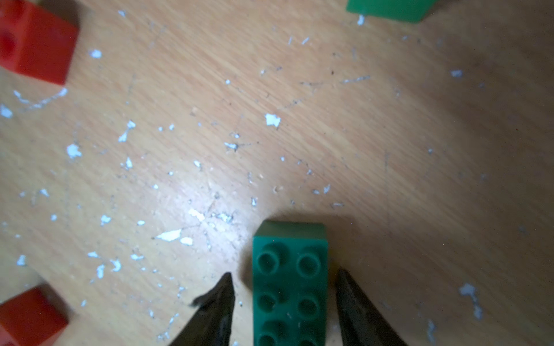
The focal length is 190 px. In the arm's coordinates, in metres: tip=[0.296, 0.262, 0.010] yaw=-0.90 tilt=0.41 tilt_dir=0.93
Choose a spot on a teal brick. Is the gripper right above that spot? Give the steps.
Teal brick: at (290, 285)
Spot straight below the gripper: (281, 282)
Gap right in the image ≈ 0.006 m
Gap up in the image ≈ 0.007 m
Image right, in the arm's axes = (cos(yaw), sin(yaw)) = (cos(-0.90), sin(-0.90)) = (0.622, -0.783)
Image up, in the arm's axes = (-sin(yaw), cos(yaw)) = (0.783, 0.622)
Move = gap right × image right + gap up × image up = 0.006 × (0.622, -0.783) + 0.007 × (0.783, 0.622) = (0.009, 0.000) m
Goal = tip + move = (0.296, 0.262) + (0.009, 0.000) = (0.305, 0.262) m
Length of the move = √(0.009² + 0.000²) = 0.009 m
Lined up (within 0.02 m)? 0.009 < 0.02, so yes
